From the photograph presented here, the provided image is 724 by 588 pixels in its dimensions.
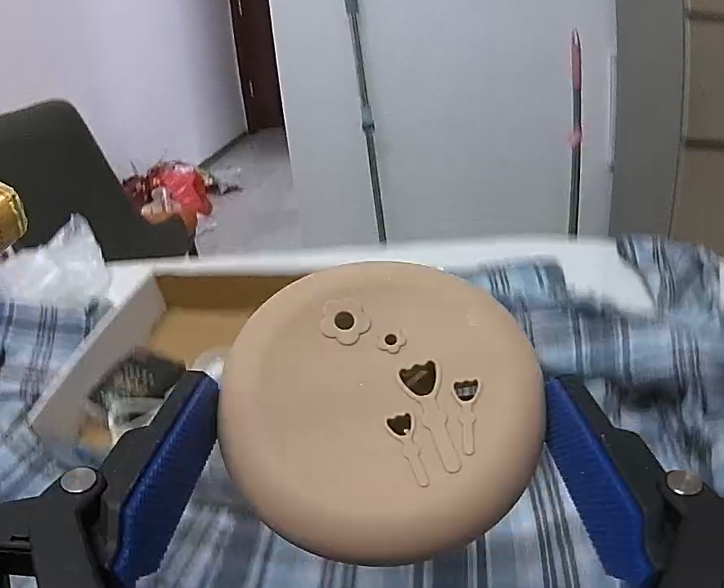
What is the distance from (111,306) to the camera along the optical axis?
0.409 metres

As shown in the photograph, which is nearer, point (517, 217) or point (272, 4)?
point (272, 4)

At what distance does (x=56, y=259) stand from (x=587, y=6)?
1.319 m

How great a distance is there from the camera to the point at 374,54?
124.4cm

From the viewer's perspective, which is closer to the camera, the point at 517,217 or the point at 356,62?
the point at 356,62

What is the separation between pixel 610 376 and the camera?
27.3cm

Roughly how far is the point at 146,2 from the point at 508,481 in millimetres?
3289

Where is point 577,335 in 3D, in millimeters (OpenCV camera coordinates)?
(137, 29, 301)

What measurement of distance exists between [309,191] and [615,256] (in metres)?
1.150

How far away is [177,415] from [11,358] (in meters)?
0.332

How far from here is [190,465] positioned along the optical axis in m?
0.099

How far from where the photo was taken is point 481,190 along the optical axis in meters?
1.396

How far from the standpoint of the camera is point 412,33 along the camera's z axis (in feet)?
3.940

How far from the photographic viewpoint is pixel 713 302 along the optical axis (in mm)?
333

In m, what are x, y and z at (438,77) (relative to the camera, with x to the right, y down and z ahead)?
(0.204, -0.579, 1.251)

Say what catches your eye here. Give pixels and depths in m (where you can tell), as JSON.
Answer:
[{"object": "open cardboard box", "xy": [133, 345]}, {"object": "round tan silicone disc", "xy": [383, 419], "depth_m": 0.110}, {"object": "clear plastic bag", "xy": [64, 263]}]

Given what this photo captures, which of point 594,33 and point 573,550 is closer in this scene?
point 573,550

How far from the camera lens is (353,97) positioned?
51.82 inches
